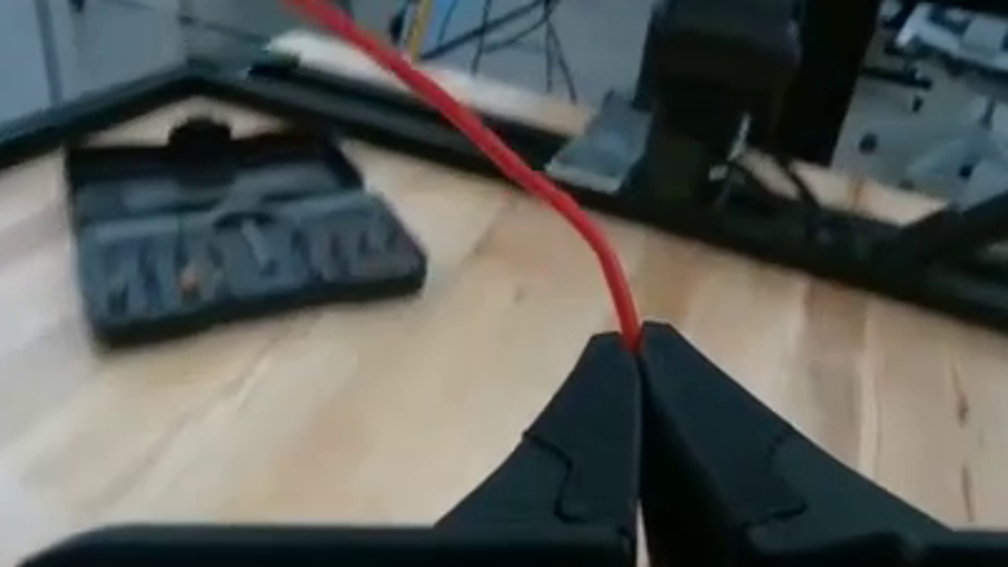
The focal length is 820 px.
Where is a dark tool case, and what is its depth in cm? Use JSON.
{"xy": [236, 229], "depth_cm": 41.6}
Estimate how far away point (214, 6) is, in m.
3.134
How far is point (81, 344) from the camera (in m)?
0.355
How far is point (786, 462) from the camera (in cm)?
6.8
